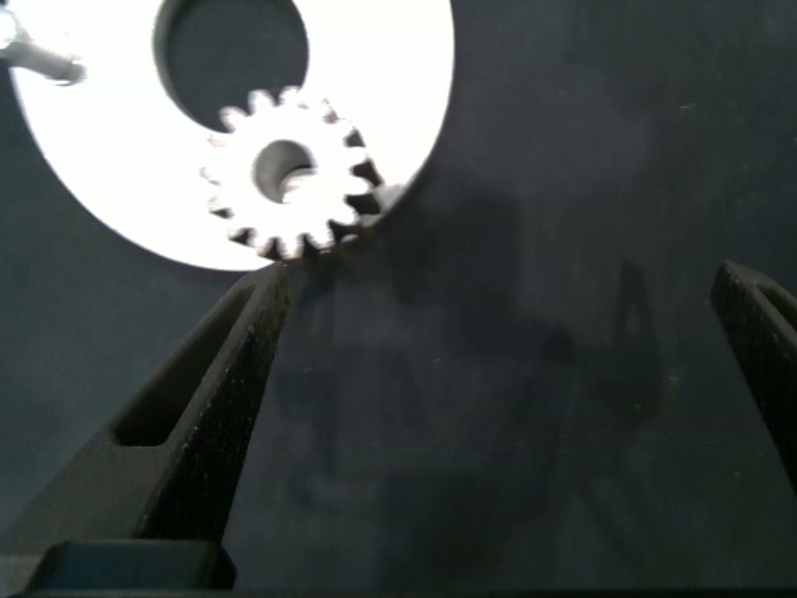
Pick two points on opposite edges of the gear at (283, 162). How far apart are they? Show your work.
Actual size ≈ 4.4 cm
Edges: (267, 93), (304, 251)
Size in pixels = √((304 - 267)² + (251 - 93)²) = 162 px
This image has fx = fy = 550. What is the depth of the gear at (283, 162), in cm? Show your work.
Depth = focal length · actual size / size in pixels = 550 · 4.4 / 162 = 14.9 cm
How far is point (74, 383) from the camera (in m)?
0.193
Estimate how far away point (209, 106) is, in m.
0.179
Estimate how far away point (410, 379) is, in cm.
19.2
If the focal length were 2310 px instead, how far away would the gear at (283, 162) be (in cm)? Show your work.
Depth = focal length · actual size / size in pixels = 2310 · 4.4 / 162 = 62.7 cm
